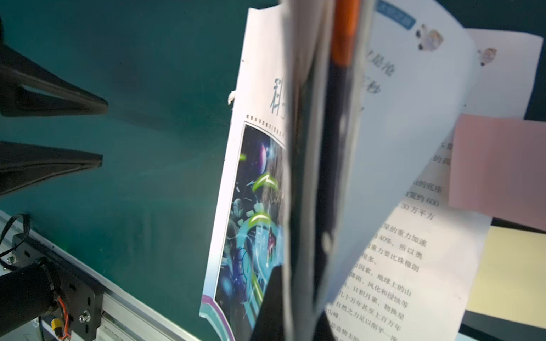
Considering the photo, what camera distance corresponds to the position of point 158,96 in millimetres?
242

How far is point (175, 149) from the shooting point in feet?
0.787

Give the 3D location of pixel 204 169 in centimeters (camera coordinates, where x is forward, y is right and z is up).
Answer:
(22.7, -6.4, 0.2)

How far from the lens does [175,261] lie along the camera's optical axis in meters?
0.257

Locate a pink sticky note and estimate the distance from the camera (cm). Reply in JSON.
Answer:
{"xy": [536, 180], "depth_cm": 12.6}

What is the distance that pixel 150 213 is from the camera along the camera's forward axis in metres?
0.265

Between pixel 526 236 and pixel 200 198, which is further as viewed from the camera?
pixel 200 198

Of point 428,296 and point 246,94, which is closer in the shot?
point 428,296

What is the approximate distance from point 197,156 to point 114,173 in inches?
4.89

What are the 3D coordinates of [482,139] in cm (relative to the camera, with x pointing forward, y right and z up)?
(13.4, 12.3, 1.7)

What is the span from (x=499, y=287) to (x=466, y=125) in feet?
0.307

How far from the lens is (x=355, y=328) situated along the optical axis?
0.182 meters

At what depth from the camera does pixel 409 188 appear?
0.490 feet

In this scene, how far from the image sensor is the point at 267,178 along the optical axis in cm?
19.4

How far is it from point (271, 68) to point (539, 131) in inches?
6.66

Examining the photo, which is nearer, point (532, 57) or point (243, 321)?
point (532, 57)

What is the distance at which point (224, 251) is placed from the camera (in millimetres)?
226

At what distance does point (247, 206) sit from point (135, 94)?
0.557 ft
